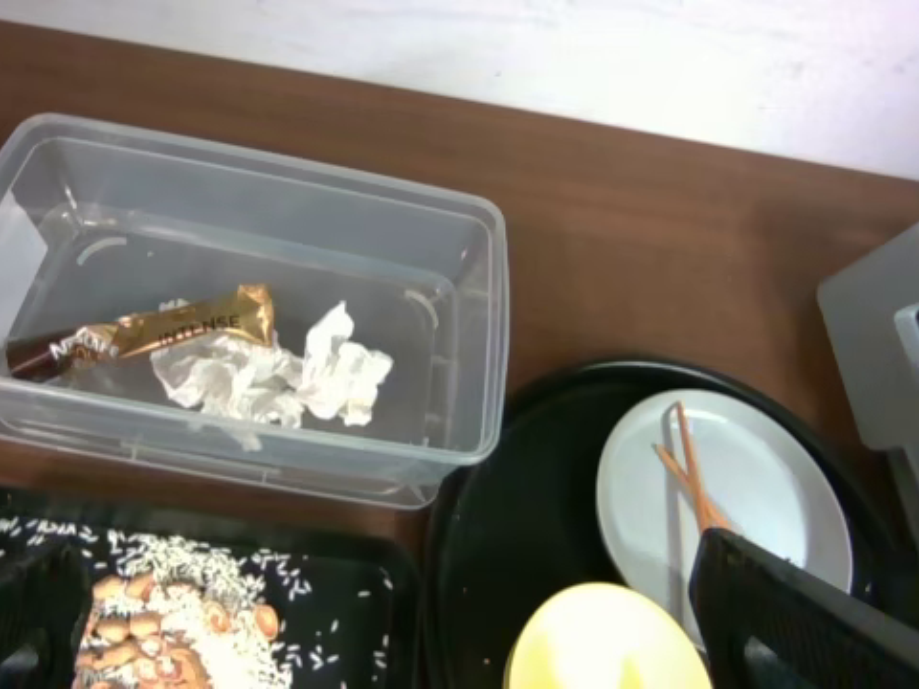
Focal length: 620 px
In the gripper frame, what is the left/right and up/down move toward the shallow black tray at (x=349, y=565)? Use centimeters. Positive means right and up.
(-2.9, -22.6)
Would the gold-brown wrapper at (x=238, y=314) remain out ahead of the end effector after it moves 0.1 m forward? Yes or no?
yes
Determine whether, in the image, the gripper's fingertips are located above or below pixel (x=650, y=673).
above
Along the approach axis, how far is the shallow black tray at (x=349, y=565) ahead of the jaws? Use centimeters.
22.2
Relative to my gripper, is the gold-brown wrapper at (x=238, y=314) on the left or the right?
left
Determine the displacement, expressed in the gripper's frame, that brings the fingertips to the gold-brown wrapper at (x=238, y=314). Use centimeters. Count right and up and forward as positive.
(-10.2, -8.8, 30.1)
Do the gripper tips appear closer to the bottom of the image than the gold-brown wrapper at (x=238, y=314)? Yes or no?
yes
